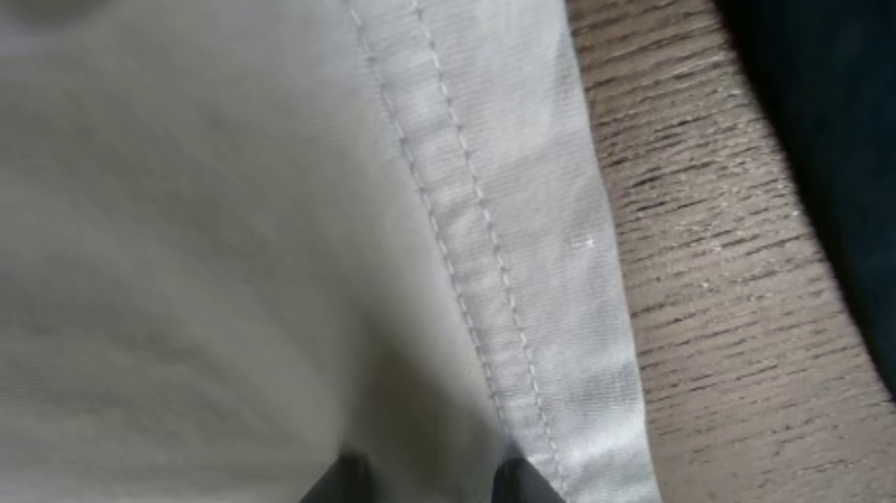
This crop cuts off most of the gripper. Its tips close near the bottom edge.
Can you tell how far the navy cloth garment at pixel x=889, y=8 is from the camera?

5.9 cm

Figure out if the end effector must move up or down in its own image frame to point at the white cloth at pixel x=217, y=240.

Up

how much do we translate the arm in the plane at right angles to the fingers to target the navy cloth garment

4.4 cm to the right, then 6.8 cm up

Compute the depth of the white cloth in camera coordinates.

7.7 cm

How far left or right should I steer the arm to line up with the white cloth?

2.6 cm to the left

